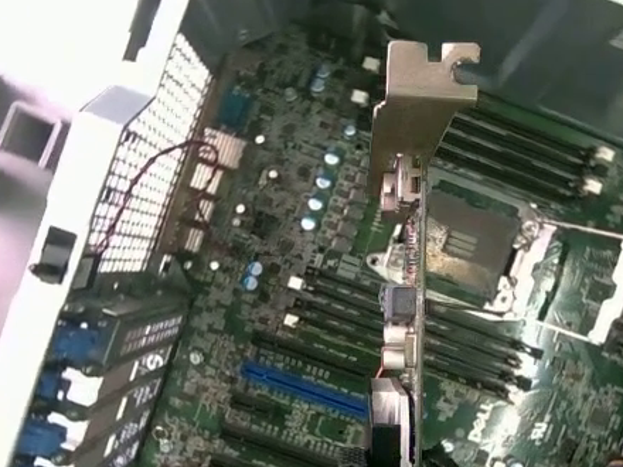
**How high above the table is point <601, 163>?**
Its height is 33 millimetres.

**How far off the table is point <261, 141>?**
Its height is 30 millimetres.

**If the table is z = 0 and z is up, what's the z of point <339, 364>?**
Its height is 19 millimetres.

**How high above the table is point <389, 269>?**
Its height is 18 millimetres.

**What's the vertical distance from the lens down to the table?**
The camera is at 358 millimetres.

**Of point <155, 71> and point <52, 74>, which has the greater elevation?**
It's point <155, 71>.

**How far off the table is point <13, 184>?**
Its height is 0 millimetres.

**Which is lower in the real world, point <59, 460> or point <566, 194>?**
Point <566, 194> is lower.

